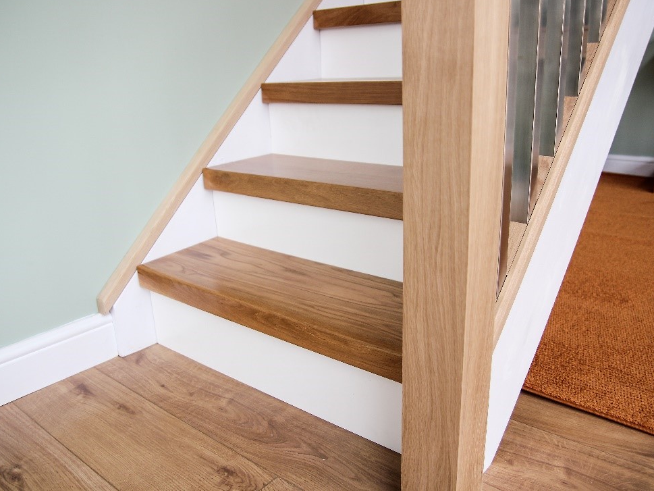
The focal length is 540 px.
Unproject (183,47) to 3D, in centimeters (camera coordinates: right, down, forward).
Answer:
(-37, -51, 141)

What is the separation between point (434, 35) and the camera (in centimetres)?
63

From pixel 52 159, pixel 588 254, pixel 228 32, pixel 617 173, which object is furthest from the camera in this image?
pixel 617 173

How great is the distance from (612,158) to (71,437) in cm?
300

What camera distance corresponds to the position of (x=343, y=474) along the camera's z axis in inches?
37.2

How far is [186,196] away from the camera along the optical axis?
1.45 metres

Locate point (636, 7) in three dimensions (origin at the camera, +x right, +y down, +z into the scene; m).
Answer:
(0.80, -0.61, 1.39)

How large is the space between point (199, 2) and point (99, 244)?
2.24ft

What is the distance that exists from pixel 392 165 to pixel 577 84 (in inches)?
18.1

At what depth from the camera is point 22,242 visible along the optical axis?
118cm

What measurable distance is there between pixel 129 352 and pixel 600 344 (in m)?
1.18

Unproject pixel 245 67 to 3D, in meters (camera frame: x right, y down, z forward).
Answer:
(-0.24, -0.52, 1.58)

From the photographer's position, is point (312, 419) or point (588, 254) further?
point (588, 254)

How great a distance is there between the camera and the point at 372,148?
142cm

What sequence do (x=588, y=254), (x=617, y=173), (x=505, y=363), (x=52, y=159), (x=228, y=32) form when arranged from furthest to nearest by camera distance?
1. (x=617, y=173)
2. (x=588, y=254)
3. (x=228, y=32)
4. (x=52, y=159)
5. (x=505, y=363)

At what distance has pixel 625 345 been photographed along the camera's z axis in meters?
1.32

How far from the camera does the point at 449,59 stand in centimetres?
63

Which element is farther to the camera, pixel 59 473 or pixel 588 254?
pixel 588 254

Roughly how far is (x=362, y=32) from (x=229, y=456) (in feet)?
4.16

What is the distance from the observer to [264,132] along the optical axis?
64.7 inches

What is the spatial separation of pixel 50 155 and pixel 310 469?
859 mm

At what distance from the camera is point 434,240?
0.70 m
